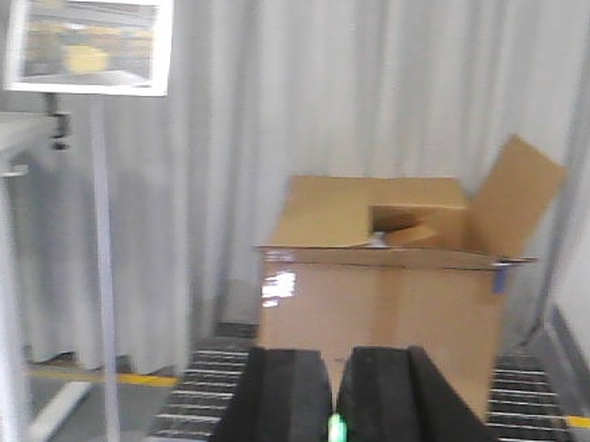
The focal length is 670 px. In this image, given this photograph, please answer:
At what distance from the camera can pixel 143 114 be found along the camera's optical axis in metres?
1.858

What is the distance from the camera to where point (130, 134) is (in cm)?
188.0

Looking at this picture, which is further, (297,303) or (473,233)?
(473,233)

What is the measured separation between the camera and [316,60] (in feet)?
5.907

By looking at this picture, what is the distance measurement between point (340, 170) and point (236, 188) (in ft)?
1.009

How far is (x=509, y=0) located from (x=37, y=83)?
109.8 cm

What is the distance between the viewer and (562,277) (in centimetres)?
186.0

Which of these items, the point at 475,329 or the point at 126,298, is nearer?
the point at 475,329

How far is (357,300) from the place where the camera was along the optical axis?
1.329m

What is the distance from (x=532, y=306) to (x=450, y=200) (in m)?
0.436

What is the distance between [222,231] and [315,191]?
0.356 meters

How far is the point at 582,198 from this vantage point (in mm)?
1760

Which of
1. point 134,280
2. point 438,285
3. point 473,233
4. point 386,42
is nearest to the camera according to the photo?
point 438,285

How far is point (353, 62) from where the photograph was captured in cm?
179.1

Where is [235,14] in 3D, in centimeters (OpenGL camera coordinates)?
(-15.4, 54.1, -176.2)

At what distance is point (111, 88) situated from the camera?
51.74 inches

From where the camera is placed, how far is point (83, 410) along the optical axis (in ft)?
6.362

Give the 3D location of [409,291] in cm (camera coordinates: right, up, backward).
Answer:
(22.8, -14.0, -131.6)

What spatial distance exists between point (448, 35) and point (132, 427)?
4.435 feet

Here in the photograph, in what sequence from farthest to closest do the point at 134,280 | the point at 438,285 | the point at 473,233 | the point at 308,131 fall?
the point at 134,280
the point at 308,131
the point at 473,233
the point at 438,285

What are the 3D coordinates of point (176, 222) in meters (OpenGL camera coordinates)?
(-0.334, -0.004, -1.909)

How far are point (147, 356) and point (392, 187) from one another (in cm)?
92.0

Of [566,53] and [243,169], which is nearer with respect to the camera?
[566,53]
